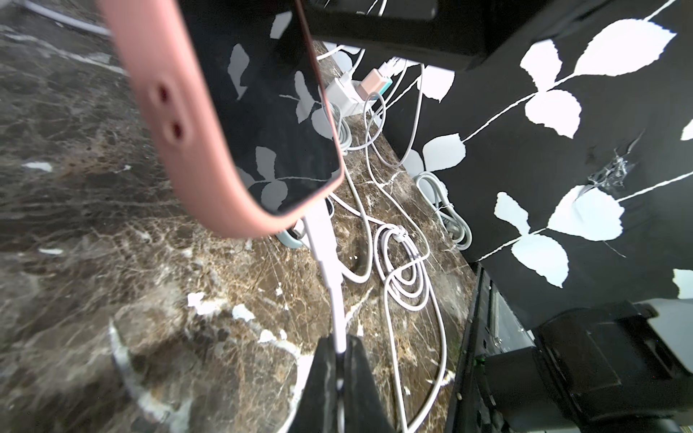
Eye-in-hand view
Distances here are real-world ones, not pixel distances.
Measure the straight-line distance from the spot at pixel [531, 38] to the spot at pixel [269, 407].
17.6 centimetres
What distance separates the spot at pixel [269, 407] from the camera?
12.4 centimetres
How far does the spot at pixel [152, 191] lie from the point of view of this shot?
13.6 centimetres
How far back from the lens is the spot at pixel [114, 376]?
9.3 centimetres
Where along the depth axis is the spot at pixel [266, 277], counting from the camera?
16.0 centimetres
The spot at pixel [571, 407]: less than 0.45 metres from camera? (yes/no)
yes
